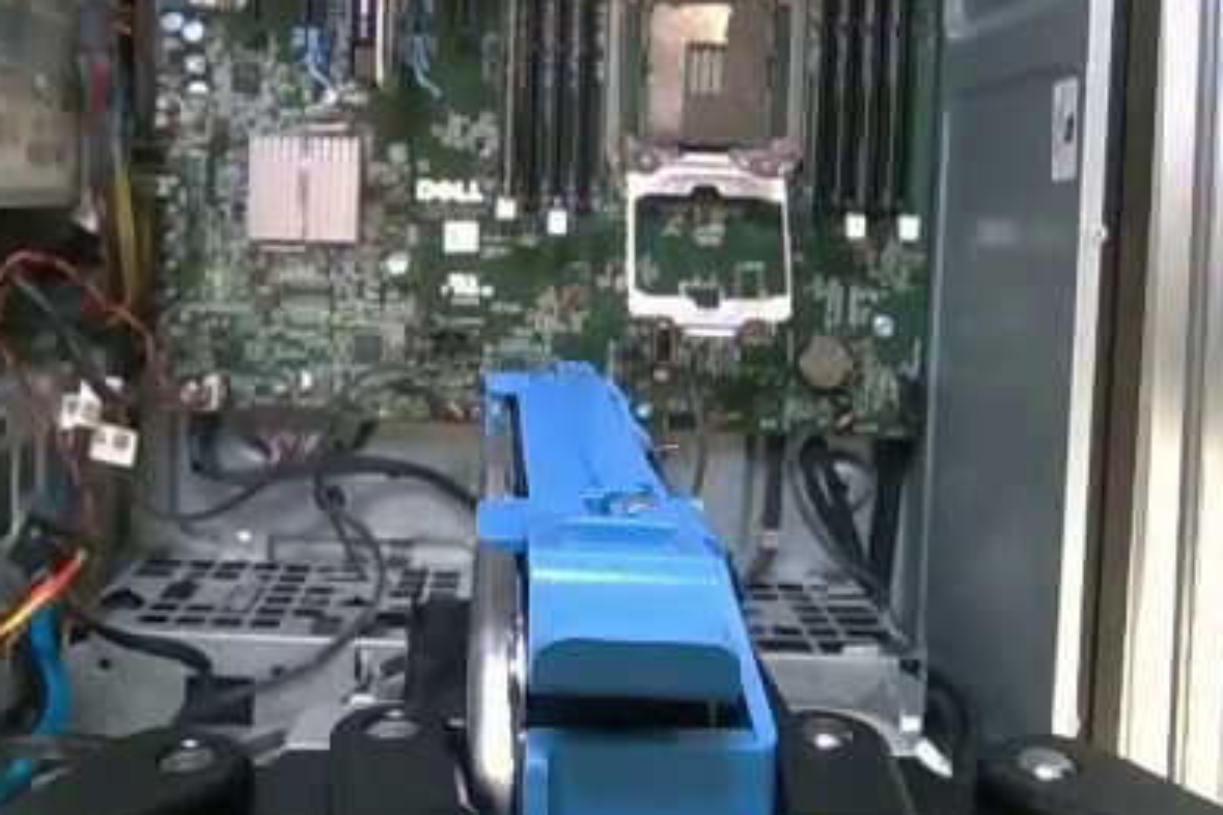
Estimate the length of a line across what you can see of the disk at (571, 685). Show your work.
Real span ≈ 2.7 cm
Endpoints: (468, 698), (761, 662)
Span in the image = √((761 − 468)² + (698 − 662)²) = 295 px
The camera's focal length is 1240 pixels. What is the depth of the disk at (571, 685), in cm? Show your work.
Depth = focal length × real span / span in the image = 1240 × 2.7 / 295 = 11.3 cm
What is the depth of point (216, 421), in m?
0.508
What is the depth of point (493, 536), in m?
0.124
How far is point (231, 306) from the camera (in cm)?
49.9
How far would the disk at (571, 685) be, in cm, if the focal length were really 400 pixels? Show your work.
Depth = focal length × real span / span in the image = 400 × 2.7 / 295 = 3.7 cm
